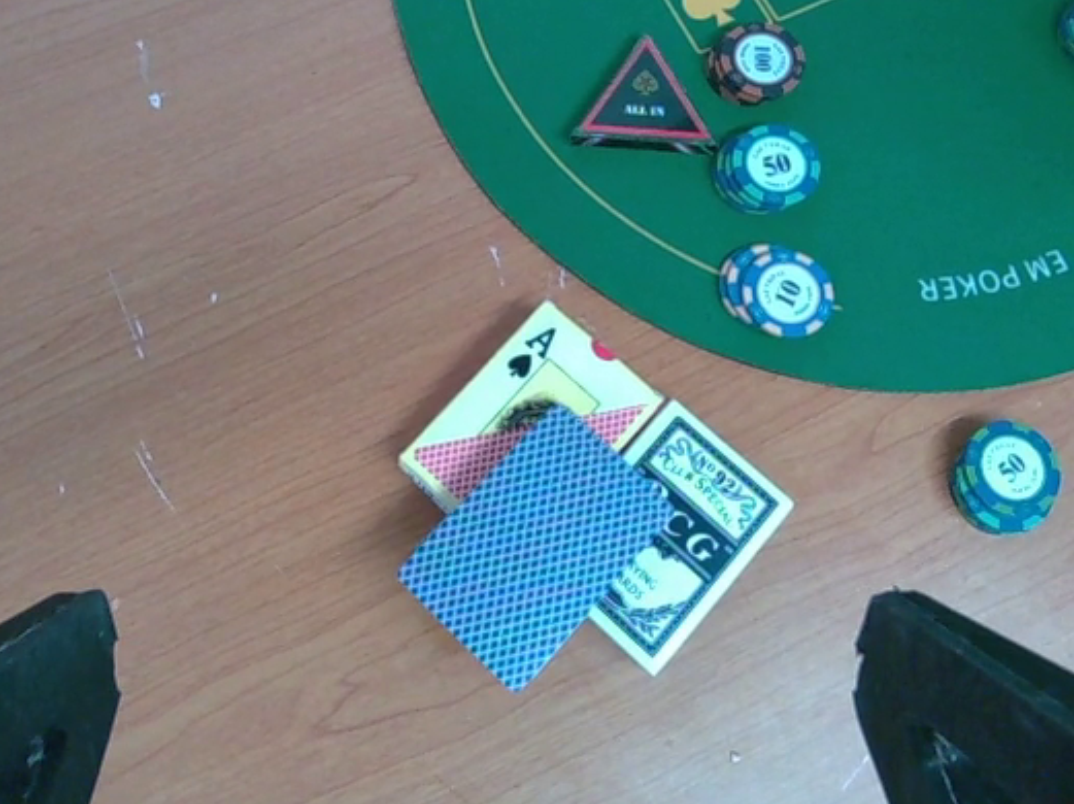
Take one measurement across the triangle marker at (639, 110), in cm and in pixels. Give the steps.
Physical span ≈ 5.3 cm
Endpoints: (608, 87), (699, 154)
Span in the image = √((699 − 608)² + (154 − 87)²) = 113 px
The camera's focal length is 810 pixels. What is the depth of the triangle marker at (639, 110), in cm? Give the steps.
Distance = focal length × physical span / span in the image = 810 × 5.3 / 113 = 38.0 cm
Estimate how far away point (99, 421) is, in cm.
35.1
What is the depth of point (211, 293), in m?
0.366
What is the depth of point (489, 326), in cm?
36.3
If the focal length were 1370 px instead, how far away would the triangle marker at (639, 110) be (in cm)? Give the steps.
Distance = focal length × physical span / span in the image = 1370 × 5.3 / 113 = 64.3 cm
